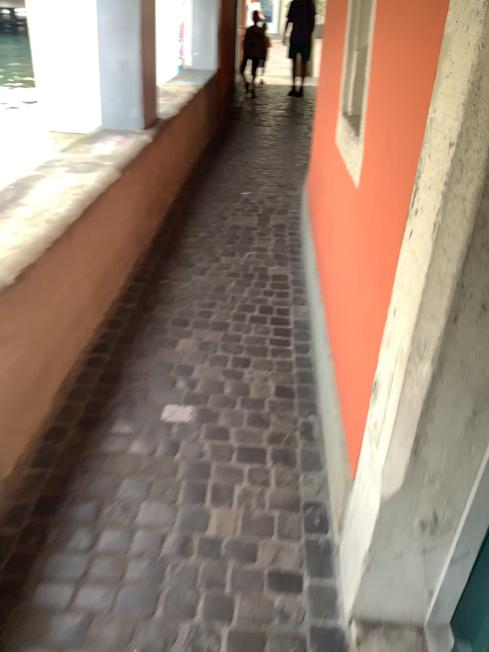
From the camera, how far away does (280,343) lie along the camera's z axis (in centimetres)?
253

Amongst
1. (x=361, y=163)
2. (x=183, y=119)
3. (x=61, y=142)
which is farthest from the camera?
(x=183, y=119)

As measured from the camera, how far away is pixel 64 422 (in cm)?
202

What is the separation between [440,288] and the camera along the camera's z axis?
937mm

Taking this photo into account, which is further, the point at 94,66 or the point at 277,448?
the point at 94,66

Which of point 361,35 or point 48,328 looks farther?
point 361,35

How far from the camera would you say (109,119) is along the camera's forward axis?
3416 millimetres

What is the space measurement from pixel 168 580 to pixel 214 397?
806mm

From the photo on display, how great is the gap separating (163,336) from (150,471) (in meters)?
0.84

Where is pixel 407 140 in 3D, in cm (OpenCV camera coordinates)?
(34, -37, 113)

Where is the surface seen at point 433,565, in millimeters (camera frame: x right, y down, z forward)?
(441, 574, 1268)

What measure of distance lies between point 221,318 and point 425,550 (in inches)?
64.4

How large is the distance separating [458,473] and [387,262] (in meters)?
0.49

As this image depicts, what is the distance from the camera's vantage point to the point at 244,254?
11.1 ft

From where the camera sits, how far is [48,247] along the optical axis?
6.43 ft

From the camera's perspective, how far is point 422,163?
1001 millimetres

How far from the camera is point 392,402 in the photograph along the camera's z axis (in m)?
1.10

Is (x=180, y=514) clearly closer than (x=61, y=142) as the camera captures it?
Yes

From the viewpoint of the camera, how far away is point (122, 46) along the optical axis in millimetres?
3264

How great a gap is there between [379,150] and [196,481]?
1166 millimetres

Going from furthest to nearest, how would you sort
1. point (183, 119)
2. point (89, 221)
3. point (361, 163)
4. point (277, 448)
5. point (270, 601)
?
1. point (183, 119)
2. point (89, 221)
3. point (277, 448)
4. point (361, 163)
5. point (270, 601)

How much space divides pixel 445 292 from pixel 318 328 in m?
1.38

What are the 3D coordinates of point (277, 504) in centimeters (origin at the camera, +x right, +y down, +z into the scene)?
(11, 59, 173)
